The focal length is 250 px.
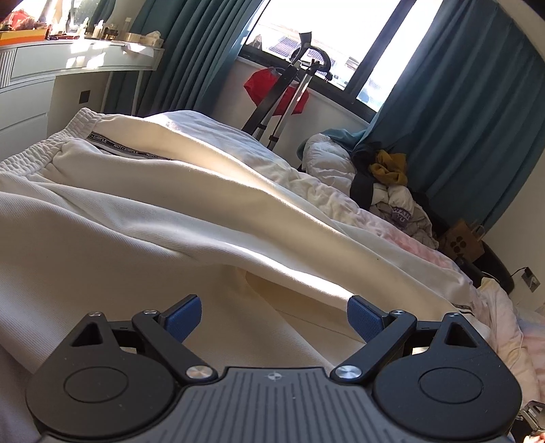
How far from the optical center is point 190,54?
49.95 inches

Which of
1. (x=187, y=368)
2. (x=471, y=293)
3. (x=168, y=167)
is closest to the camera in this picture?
(x=187, y=368)

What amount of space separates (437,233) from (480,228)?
0.360 metres

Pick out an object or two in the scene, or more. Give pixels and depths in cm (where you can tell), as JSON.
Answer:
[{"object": "white dresser", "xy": [61, 70]}, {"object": "folded black stand", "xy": [276, 92], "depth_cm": 81.8}, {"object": "paper bag", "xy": [465, 240], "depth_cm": 140.6}]

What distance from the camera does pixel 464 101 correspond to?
1184mm

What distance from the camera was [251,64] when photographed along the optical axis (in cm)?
136.7

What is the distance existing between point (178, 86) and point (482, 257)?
96.83 inches

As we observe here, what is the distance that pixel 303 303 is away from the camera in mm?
294

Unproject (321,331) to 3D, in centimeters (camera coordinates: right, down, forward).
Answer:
(5.5, 11.4, 28.5)

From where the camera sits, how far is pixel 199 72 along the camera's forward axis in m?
1.330

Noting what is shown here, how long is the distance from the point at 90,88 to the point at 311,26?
1.563 m

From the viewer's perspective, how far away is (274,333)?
9.22 inches

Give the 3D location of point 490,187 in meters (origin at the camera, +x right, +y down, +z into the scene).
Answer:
(1.683, -0.378, 1.424)

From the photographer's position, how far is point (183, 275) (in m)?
0.208

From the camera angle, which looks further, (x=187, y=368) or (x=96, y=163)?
(x=96, y=163)

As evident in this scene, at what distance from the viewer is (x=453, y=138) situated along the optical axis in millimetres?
1324

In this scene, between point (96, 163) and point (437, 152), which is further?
point (437, 152)

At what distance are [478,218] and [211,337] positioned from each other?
7.201 ft
